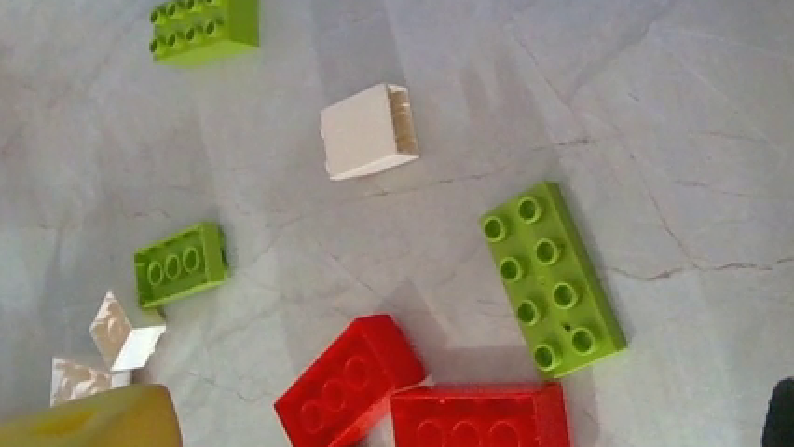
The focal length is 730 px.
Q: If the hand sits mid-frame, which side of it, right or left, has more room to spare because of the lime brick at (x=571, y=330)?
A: left
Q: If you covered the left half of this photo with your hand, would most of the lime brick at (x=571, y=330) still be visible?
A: yes
